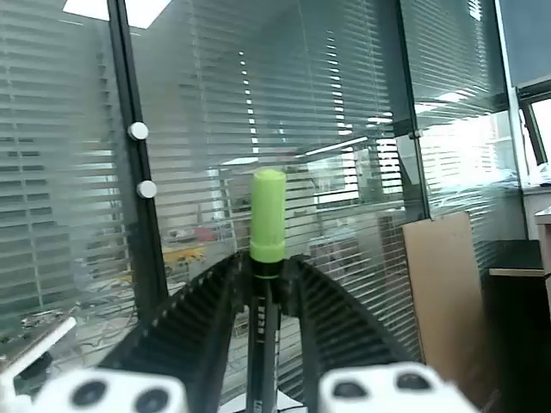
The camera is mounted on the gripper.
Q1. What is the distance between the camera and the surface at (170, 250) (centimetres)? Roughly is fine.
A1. About 75 cm

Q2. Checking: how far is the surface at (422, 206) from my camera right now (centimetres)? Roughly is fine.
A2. About 130 cm

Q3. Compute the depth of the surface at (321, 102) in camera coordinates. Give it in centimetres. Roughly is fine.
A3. About 106 cm

